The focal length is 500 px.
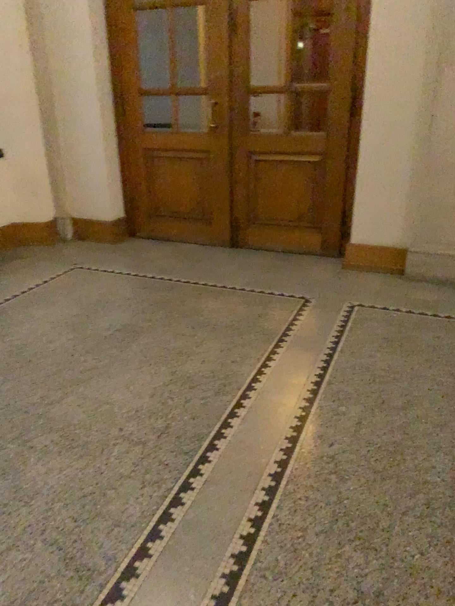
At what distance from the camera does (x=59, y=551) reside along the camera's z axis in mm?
1675

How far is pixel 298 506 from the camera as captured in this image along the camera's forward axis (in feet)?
6.03

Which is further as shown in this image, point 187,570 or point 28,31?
point 28,31

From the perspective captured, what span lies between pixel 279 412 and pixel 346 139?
2649mm

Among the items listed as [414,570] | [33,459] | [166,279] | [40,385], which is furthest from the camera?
[166,279]

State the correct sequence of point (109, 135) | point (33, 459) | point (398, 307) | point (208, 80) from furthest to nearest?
point (109, 135) > point (208, 80) > point (398, 307) > point (33, 459)

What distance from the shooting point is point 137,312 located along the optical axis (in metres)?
3.47

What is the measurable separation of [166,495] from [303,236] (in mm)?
3117

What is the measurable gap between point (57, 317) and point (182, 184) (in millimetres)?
2010

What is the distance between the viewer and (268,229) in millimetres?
4668

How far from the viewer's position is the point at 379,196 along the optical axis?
3.94m

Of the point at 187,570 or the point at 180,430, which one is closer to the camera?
the point at 187,570

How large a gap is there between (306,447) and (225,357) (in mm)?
856

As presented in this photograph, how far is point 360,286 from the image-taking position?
388 cm

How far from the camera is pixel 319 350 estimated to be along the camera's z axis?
9.64ft

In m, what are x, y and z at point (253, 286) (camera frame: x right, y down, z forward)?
(0.21, -0.08, 3.90)

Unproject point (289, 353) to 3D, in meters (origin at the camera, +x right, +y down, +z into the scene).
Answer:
(0.37, 0.33, 2.92)

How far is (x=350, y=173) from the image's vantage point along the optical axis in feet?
13.9

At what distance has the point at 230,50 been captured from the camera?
13.8ft

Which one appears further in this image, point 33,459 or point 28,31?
point 28,31

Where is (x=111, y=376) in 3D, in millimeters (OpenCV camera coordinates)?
(-620, 431, 2697)

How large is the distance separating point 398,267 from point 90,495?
117 inches

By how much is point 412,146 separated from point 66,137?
3135mm
